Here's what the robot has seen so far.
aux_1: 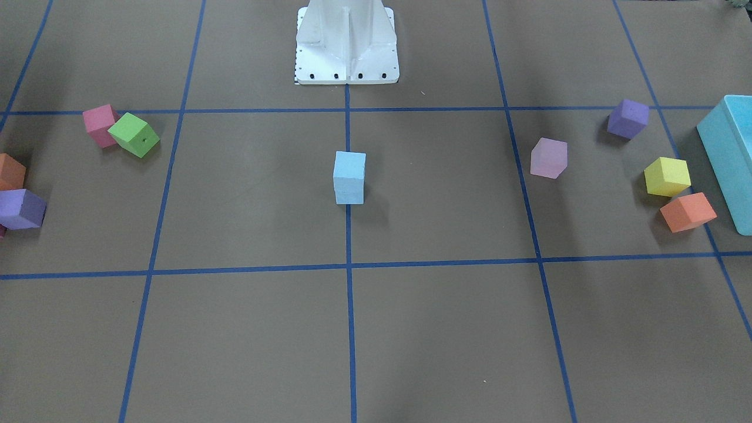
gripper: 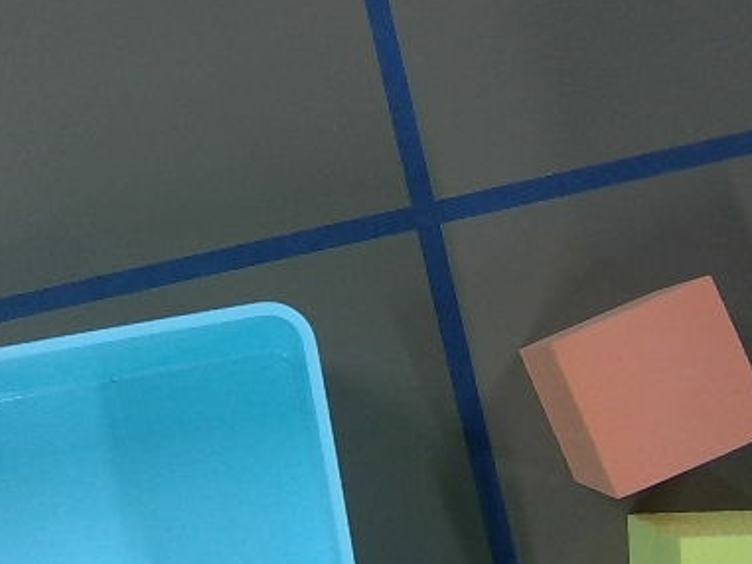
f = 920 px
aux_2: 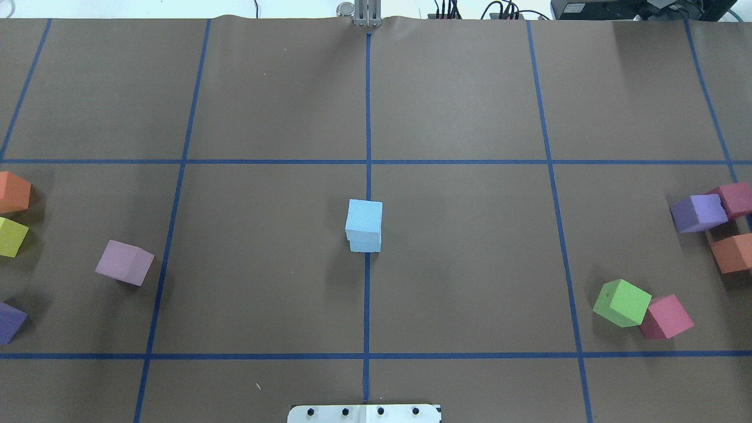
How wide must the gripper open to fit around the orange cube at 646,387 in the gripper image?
approx. 7.8 cm
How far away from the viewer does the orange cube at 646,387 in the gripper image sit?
approx. 32.7 cm
